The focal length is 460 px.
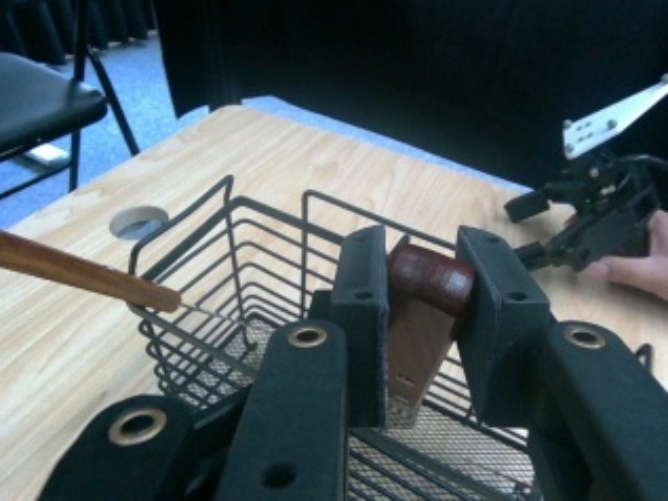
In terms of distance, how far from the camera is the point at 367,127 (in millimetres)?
1500

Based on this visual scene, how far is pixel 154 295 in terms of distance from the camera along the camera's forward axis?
7.89 inches

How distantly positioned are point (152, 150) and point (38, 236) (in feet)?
0.526

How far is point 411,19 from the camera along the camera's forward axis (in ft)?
3.963

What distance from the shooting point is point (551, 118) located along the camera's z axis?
1.150m

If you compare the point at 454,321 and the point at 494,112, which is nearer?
the point at 454,321

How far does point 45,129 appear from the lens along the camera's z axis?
917mm

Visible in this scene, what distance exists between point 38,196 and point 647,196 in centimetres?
157.7

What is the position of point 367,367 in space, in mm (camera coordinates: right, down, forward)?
(6, 20, 80)

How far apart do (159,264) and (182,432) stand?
0.173 metres

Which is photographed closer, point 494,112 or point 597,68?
point 597,68

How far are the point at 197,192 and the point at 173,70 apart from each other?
1093 millimetres

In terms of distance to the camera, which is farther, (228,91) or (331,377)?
(228,91)

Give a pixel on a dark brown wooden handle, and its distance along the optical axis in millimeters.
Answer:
[430,281], 92 millimeters

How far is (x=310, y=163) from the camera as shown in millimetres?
524

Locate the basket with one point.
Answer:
[247, 259]

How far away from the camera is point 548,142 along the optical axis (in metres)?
1.187

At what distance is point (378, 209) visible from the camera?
46.5 centimetres

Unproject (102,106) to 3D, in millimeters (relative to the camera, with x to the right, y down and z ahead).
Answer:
(-479, -301, 997)
